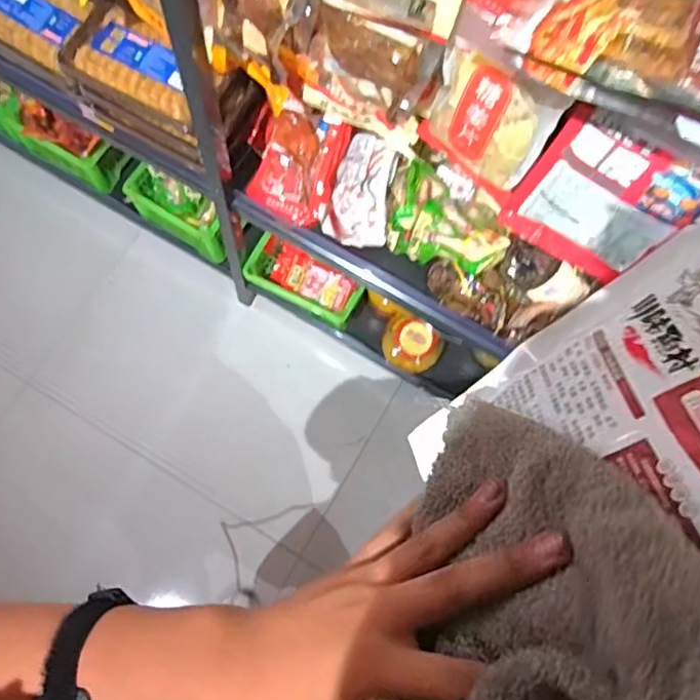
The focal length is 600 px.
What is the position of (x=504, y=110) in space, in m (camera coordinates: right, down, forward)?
(0.168, -0.265, 0.684)

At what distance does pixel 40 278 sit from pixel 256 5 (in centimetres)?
191.9

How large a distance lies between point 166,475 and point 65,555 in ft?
1.032

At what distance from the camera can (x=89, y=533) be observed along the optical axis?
1467 mm

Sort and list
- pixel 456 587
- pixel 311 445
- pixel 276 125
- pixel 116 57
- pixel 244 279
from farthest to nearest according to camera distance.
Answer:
pixel 311 445 > pixel 244 279 > pixel 276 125 > pixel 116 57 > pixel 456 587

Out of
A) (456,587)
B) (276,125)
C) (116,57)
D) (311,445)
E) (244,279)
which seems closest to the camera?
(456,587)

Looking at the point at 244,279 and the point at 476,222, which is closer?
the point at 476,222

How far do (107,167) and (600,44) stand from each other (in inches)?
49.99

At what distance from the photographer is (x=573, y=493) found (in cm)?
24.2

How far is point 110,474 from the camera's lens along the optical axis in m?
1.520

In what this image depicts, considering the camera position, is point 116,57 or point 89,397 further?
point 89,397

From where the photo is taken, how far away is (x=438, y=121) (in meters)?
0.773

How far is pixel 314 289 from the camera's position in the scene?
1.340m

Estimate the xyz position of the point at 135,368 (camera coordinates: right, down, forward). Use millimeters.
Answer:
(-581, 52, 1570)

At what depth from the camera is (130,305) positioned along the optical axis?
1.569 metres

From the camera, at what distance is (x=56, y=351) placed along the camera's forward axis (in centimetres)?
152.1

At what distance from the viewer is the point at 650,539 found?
0.633 ft

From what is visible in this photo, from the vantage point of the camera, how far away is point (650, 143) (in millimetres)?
623

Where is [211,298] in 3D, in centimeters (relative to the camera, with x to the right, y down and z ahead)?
(-37.6, -13.9, 158.8)

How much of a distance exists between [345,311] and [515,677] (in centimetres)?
115.1

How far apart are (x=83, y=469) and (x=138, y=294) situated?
1.590 feet

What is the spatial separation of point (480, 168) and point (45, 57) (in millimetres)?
770

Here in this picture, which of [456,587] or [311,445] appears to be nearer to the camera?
[456,587]
